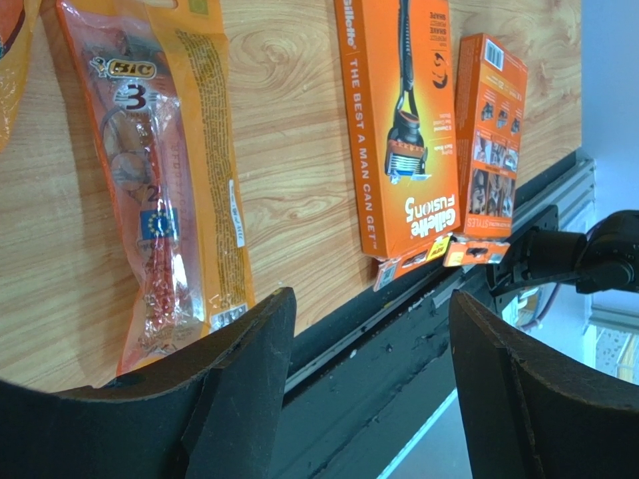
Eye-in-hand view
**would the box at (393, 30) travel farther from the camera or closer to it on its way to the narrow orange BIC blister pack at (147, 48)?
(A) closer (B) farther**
A

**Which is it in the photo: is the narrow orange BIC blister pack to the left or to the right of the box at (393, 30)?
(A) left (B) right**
A

